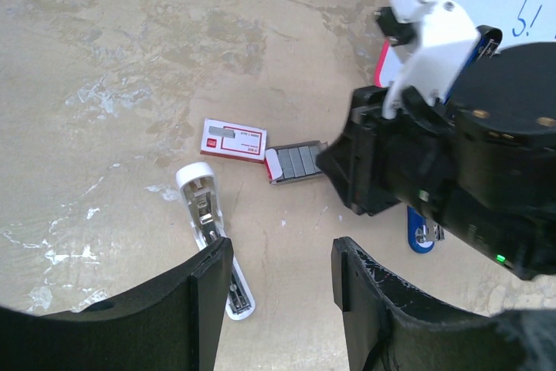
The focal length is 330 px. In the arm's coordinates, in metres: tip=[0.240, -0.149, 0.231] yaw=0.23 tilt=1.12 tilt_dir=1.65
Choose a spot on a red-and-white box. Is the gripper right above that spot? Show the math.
Red-and-white box: at (232, 141)
Spot straight below the gripper: (231, 263)
Offset right in the picture ~ -0.011 m
Offset up in the picture ~ 0.129 m
Picture right, in the arm's axes = (cos(yaw), sin(yaw)) = (cos(0.23), sin(0.23)) = (0.974, 0.228)
Picture up, in the arm's axes = (-sin(yaw), cos(yaw)) = (-0.228, 0.974)
Move = offset right * picture right + offset up * picture up = -0.011 * (0.974, 0.228) + 0.129 * (-0.228, 0.974) = (-0.040, 0.123) m
New position = tip + move = (0.240, -0.149) + (-0.040, 0.123) = (0.200, -0.026) m
Length of the move = sqrt((-0.040)**2 + 0.123**2) = 0.129 m
Lined up (within 0.02 m)? 0.129 >= 0.02, so no
